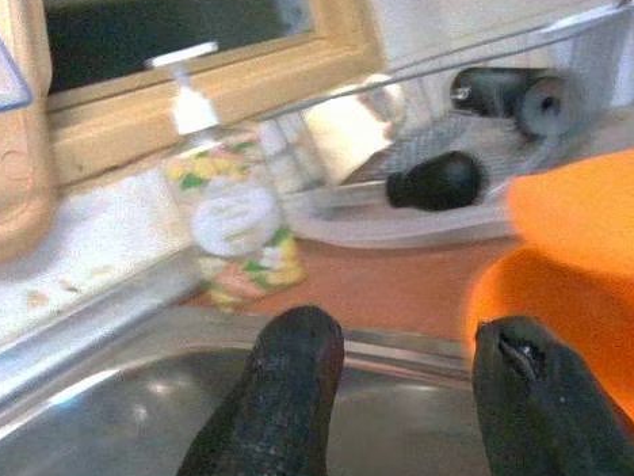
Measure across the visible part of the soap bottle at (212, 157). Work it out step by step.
True size ≈ 18.0 cm
Edges: (177, 52), (259, 297)
Apparent size = √((259 - 177)² + (297 - 52)²) = 258 px
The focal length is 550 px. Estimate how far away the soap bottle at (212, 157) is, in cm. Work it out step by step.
Distance = focal length × true size / apparent size = 550 × 18.0 / 258 = 38.4 cm
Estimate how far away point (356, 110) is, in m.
0.502
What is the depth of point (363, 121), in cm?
49.8
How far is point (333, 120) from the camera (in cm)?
49.8
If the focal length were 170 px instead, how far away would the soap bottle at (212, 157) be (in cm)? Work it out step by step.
Distance = focal length × true size / apparent size = 170 × 18.0 / 258 = 11.9 cm
